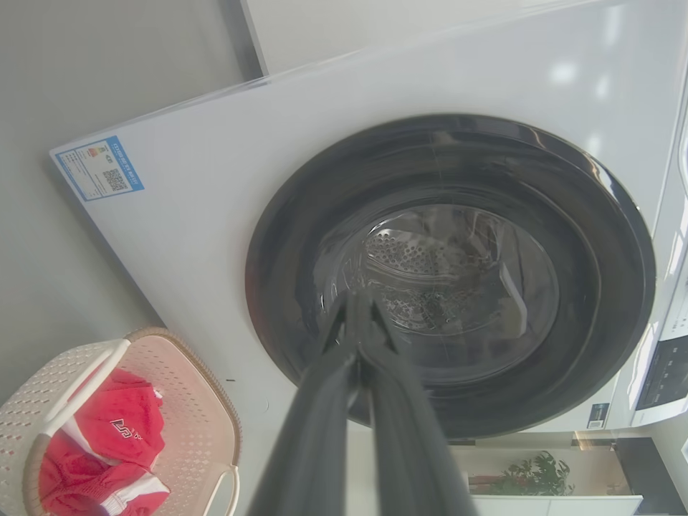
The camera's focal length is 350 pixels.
If I'm looking through this camera, how far away is the basket at <4, 423>? [centimeters] Digits only.
32.4
Can you measure the point at <202, 237> to the basket at <4, 423>? [centimeters] Digits only.
27.5
Along the viewing direction, how far away is the point at <547, 261>? [centimeters] Digits only.
39.6
The point at <74, 69> from the point at <299, 357>, distance? [centimeters] Digits only.
55.1
distance camera the point at <74, 69>
[centimeters] Digits only.
54.1
Given 20 cm, is the point at <225, 216> nearer the camera than that?
No.
Let me know the depth of the point at <29, 359>. [centimeters] Digits only.
42.3
What's the distance from my viewpoint to the point at <202, 237>? [centimeters] Digits only.
47.8
